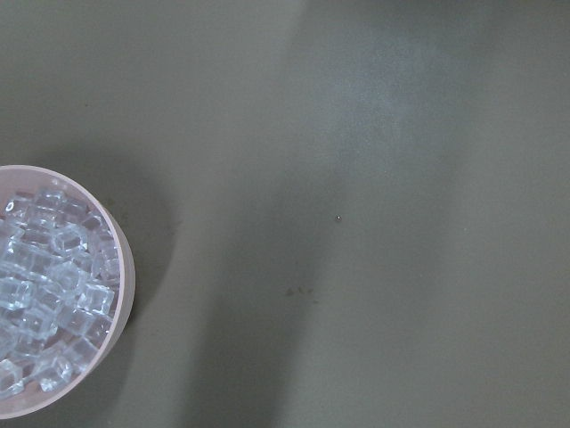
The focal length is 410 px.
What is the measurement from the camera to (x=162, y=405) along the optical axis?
0.40 meters

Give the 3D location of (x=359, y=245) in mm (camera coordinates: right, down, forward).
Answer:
(73, 33, 413)

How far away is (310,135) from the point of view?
43.6 centimetres

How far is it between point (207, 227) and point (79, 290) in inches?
5.11

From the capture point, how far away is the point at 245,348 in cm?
40.1

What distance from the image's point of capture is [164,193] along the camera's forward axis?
0.43m

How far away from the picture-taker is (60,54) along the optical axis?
0.47 m

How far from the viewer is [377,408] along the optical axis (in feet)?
1.26

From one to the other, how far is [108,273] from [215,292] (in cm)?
10.2

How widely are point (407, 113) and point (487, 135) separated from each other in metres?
0.08

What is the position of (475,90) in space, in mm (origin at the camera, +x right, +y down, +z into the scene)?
(200, -129, 435)

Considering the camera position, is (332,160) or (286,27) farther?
(286,27)

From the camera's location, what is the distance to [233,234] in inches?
16.60

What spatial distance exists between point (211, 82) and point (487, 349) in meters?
0.39

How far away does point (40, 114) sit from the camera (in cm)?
45.7

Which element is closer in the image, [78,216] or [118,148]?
[78,216]

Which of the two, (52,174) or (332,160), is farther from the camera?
(332,160)
